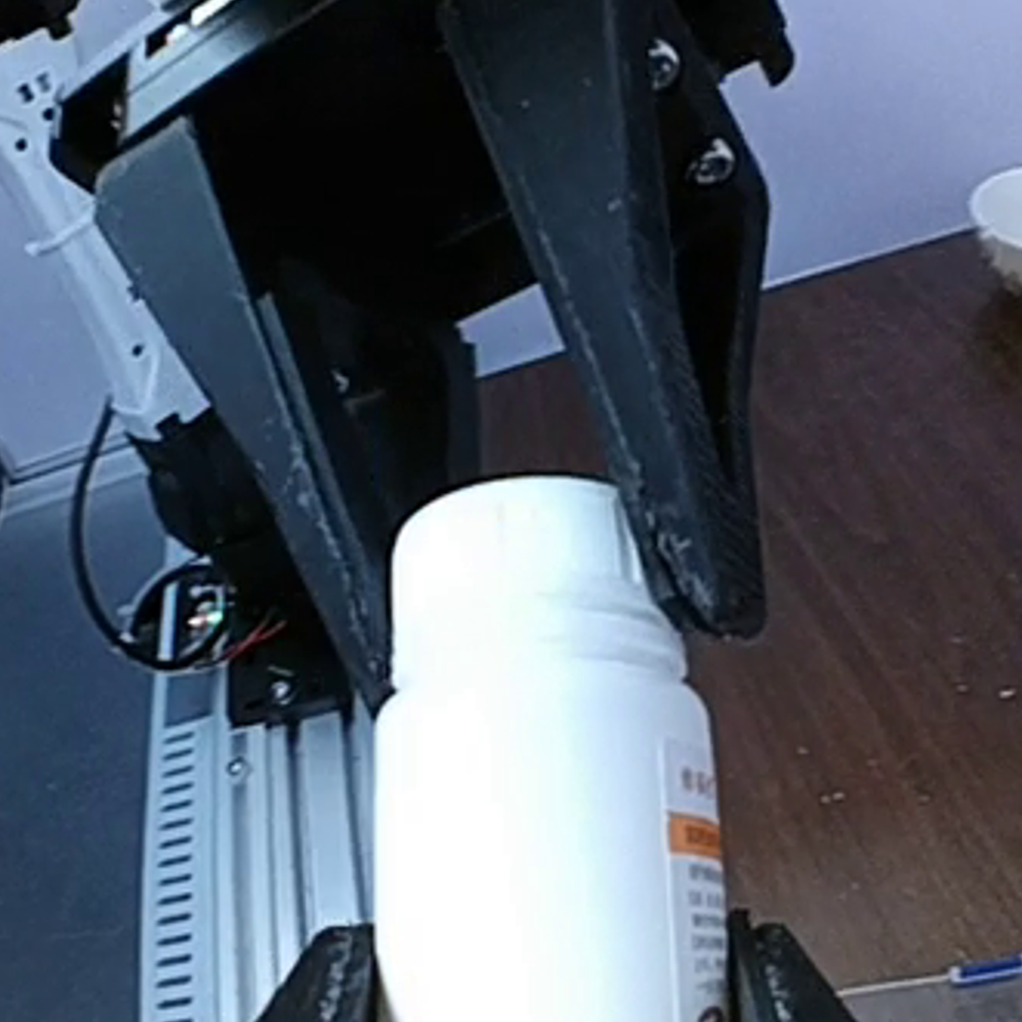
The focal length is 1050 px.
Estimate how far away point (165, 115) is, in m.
0.12
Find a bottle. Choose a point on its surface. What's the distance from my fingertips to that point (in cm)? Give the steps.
Where the fingertips would meet: pixel (553, 976), depth ≈ 9.2 cm
Bottle: pixel (554, 900), depth ≈ 7.9 cm
Forward = object depth - fingertip depth = 7.9 - 9.2 = -1.3 cm
Right of the fingertips ≈ 0.0 cm
Down from the fingertips ≈ -1.5 cm
Total distance = √(forward² + right² + down²) = √((-1.3)² + 0.0² + (-1.5)²) = 2.0 cm
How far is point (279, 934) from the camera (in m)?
0.42
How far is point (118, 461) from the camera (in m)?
0.73
